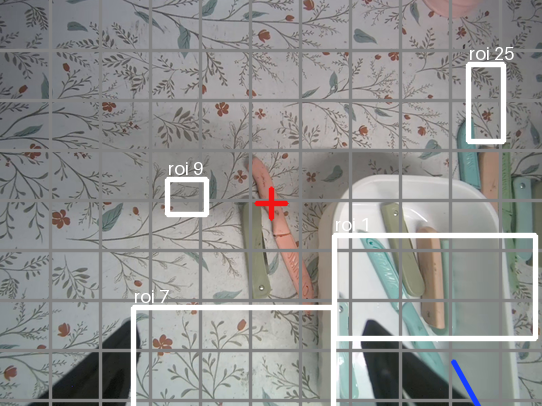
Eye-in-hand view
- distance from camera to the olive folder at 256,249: 24 cm
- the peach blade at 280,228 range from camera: 25 cm
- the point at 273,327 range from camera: 25 cm
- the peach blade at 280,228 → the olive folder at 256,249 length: 3 cm
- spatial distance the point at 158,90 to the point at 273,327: 28 cm
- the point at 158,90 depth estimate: 25 cm
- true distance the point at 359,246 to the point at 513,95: 30 cm
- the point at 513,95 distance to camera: 34 cm
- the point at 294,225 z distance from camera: 27 cm
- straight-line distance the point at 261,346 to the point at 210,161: 20 cm
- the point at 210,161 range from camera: 26 cm
